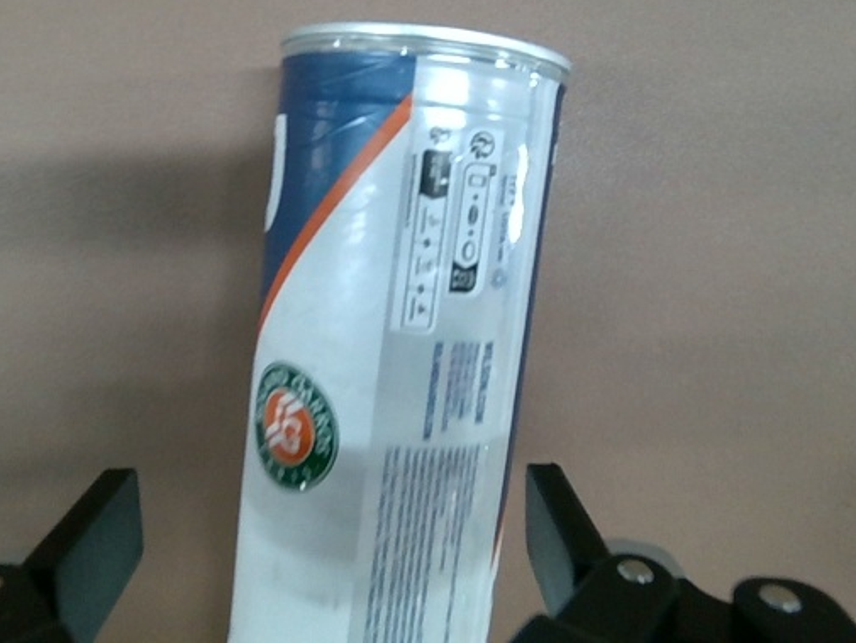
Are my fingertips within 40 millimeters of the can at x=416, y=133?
no
